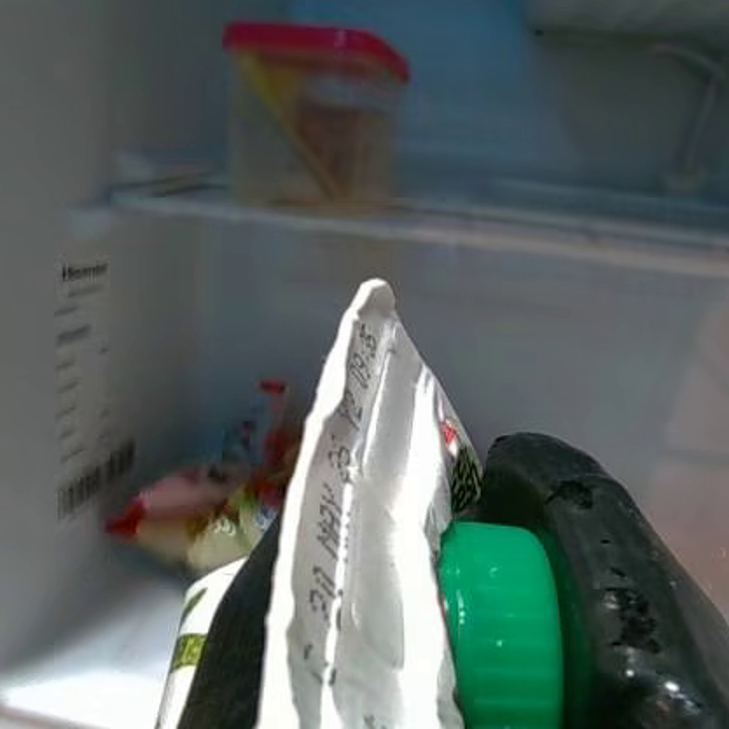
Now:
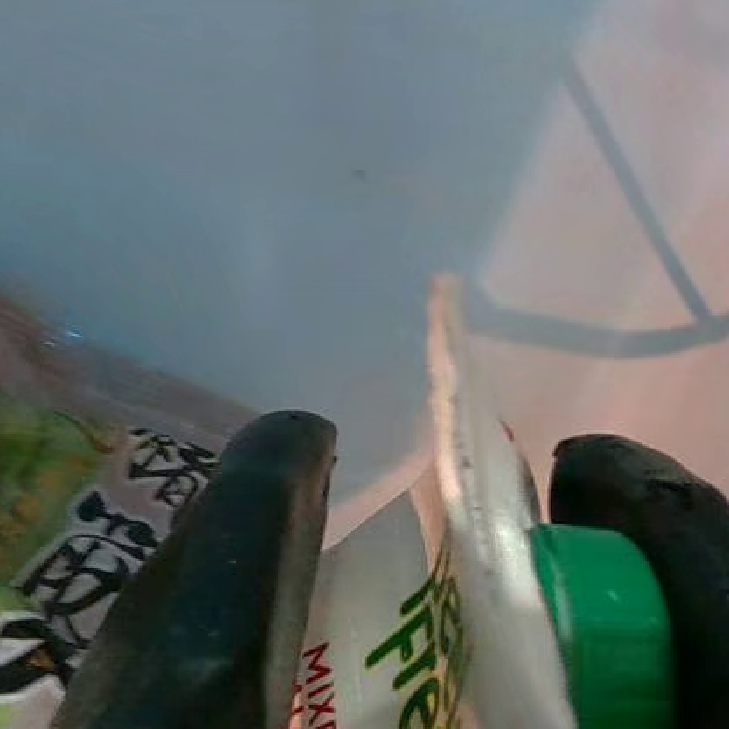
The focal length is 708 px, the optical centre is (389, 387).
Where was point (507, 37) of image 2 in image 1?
[671, 346]
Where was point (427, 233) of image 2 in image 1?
[644, 416]
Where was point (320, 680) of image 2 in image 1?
hidden
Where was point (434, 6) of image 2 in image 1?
[643, 337]
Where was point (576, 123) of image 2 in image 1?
[700, 373]
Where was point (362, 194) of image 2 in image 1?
[617, 402]
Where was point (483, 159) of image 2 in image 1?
[665, 388]
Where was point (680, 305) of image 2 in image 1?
out of view
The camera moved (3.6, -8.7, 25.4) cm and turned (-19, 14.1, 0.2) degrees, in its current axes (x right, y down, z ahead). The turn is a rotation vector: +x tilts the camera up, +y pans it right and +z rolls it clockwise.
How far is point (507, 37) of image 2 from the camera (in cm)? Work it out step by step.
Same point in image 1: (671, 346)
Lens distortion: small
Without the rotation = (671, 346) rotated by (19, -14.1, -0.2) degrees = (495, 106)
Shift in y = 106 - 37 = 69 px
Pixels from centre = 106 - 387 = -281 px
Depth = (focal length · move down - pixels from centre · move ahead) / shift = (708 · (-8.7) - (-281) · 25.4) / 69 = (-6159.6 - (-7137.4)) / 69 = 977.8 / 69 = 14.2 cm
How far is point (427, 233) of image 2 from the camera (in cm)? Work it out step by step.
Same point in image 1: (644, 416)
Lens distortion: small
Without the rotation = (644, 416) rotated by (19, -14.1, -0.2) degrees = (464, 179)
Shift in y = 179 - 233 = -54 px
Pixels from centre = 179 - 387 = -208 px
Depth = (focal length · move down - pixels from centre · move ahead) / shift = (708 · (-8.7) - (-208) · 25.4) / (-54) = (-6159.6 - (-5283.2)) / (-54) = -876.4 / (-54) = 16.2 cm
